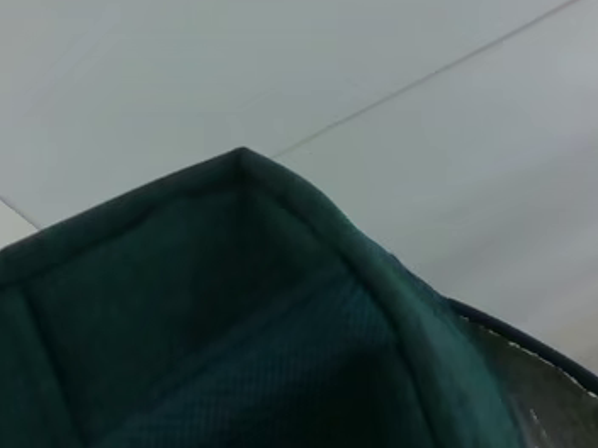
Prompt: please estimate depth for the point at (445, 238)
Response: Looks like 0.971m.

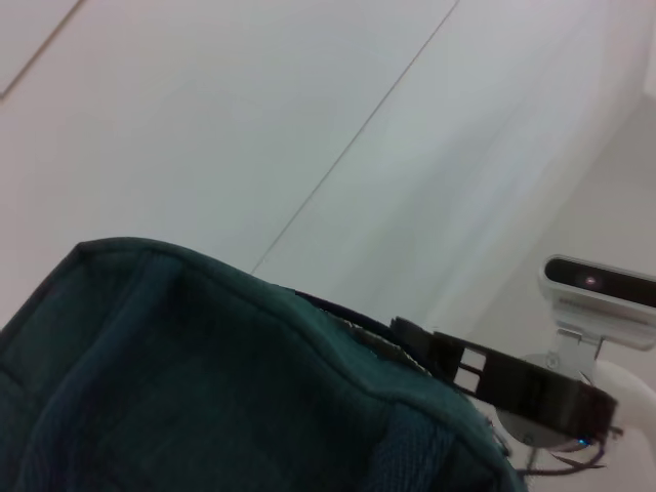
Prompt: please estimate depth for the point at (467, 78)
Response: Looks like 0.848m.

